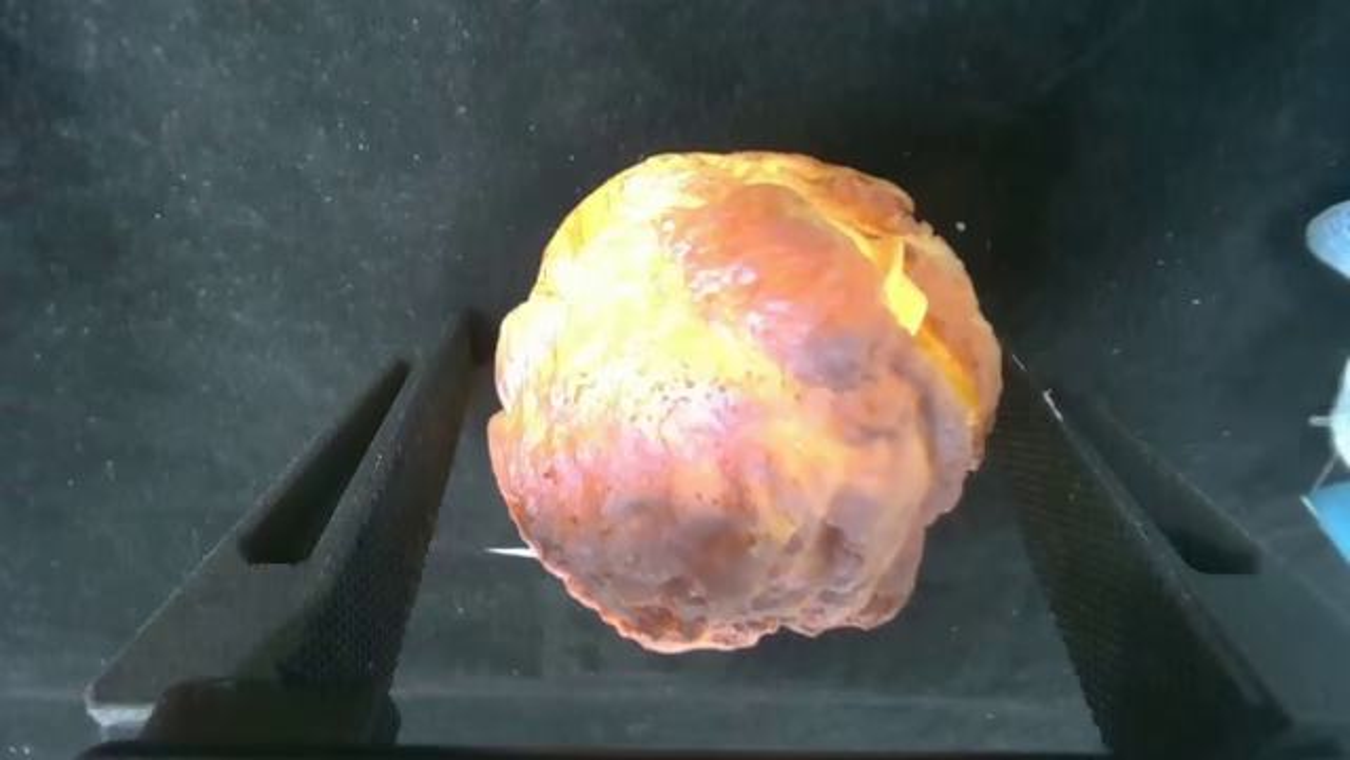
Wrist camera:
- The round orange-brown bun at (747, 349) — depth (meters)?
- About 0.076 meters.
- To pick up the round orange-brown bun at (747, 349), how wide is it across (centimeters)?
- About 6.9 centimeters.
